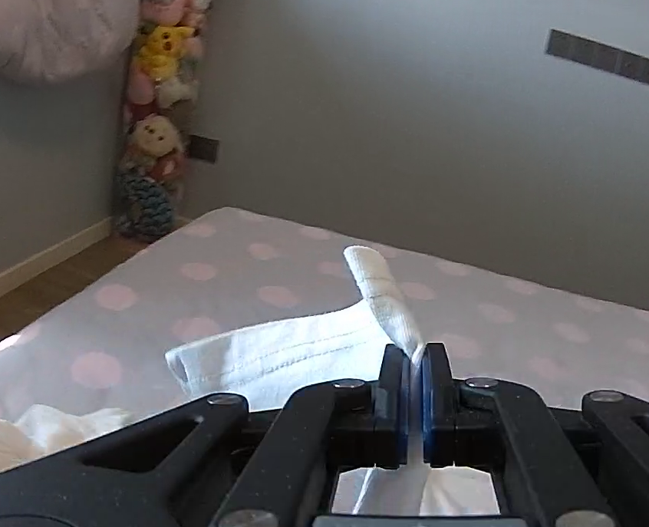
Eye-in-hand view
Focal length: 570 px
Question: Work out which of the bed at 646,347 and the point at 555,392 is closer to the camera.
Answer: From the camera's viewpoint, the closer of the bed at 646,347 and the point at 555,392 is the point at 555,392.

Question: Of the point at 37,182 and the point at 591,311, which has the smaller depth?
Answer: Comparing the point at 37,182 with the point at 591,311, the nearer to the camera is the point at 591,311.

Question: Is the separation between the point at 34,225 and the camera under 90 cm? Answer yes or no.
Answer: no

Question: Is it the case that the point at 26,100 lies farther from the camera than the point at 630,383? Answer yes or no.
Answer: yes

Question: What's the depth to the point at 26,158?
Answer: The distance from the camera to the point at 26,158 is 148 cm.

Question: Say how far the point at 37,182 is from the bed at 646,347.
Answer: In the real scene, the point at 37,182 and the bed at 646,347 are separated by 164 cm, point to point.

